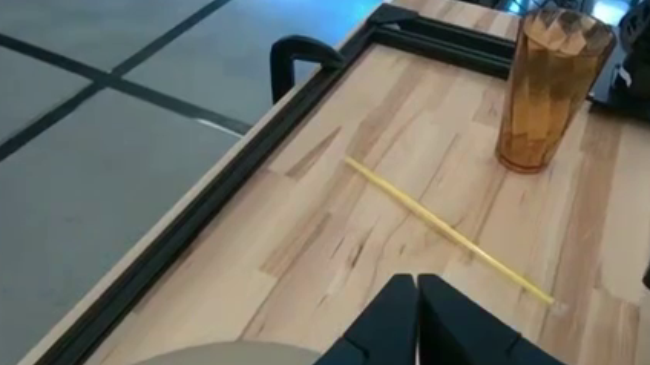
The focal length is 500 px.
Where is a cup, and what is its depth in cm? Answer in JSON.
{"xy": [564, 42], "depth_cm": 44.3}
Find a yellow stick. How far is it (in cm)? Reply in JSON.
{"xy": [361, 169], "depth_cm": 54.5}
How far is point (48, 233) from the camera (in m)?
1.499
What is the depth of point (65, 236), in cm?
149.5
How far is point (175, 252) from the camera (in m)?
0.454
